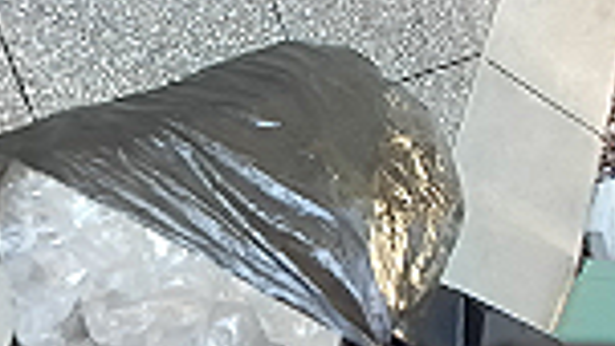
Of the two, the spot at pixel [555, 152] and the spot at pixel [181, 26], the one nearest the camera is the spot at pixel [181, 26].
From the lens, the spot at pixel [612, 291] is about 1035 millimetres away.
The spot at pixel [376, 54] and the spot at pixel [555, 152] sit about 706 millimetres from each other.
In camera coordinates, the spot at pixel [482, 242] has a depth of 1071 millimetres.
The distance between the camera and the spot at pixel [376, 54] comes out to 1017 millimetres.
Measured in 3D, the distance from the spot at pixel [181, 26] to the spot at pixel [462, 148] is 820 millimetres.
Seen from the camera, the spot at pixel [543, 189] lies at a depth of 1184 millimetres.
